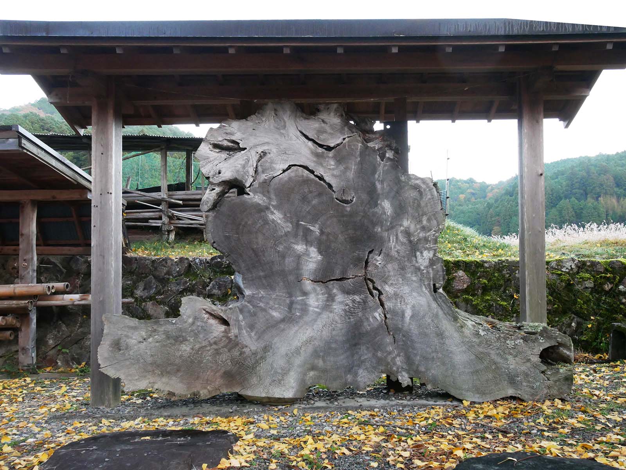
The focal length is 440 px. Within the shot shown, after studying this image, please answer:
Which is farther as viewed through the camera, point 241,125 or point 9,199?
point 9,199

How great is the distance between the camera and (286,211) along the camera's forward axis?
3689 mm

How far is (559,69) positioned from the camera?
3969 mm

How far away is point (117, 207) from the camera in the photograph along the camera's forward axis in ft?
13.2

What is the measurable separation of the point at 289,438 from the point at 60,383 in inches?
137

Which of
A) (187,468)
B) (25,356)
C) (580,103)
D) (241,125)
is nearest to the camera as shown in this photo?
(187,468)

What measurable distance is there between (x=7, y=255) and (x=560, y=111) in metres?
7.67

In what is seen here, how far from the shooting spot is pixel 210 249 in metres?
9.07

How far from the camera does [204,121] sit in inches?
192

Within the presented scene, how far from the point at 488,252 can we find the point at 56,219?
7074 millimetres

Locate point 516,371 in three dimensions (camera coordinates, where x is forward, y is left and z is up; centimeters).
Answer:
(376, -175, -117)

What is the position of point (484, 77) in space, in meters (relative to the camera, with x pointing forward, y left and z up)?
(4.42, -1.73, 1.59)

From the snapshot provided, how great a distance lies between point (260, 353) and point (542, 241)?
8.97 ft

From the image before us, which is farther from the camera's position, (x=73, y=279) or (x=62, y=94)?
(x=73, y=279)

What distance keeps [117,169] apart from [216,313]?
1.65m

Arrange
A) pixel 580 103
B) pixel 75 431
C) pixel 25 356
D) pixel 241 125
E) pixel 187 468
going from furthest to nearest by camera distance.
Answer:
pixel 25 356 → pixel 580 103 → pixel 241 125 → pixel 75 431 → pixel 187 468

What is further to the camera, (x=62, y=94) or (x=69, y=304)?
(x=69, y=304)

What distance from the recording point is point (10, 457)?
2.80 m

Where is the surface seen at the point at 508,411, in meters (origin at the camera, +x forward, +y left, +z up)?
(3.46, -1.54, -1.39)

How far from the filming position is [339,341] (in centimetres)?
367

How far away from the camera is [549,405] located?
356 cm

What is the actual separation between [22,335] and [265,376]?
4141 millimetres

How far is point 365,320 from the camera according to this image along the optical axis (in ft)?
12.2
